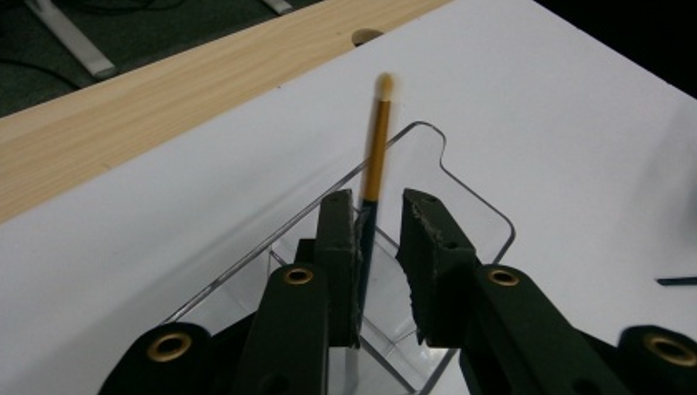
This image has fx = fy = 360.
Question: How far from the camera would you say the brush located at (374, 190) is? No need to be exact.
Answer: 0.12 metres

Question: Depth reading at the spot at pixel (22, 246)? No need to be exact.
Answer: 0.19 metres

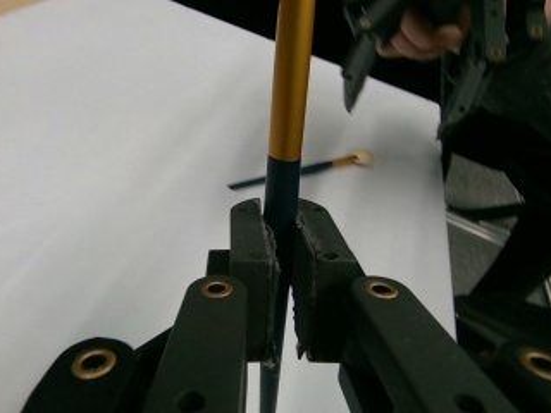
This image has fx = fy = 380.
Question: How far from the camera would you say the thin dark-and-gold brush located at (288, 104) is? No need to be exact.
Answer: 0.09 metres

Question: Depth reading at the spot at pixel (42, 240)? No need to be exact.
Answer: 0.22 metres

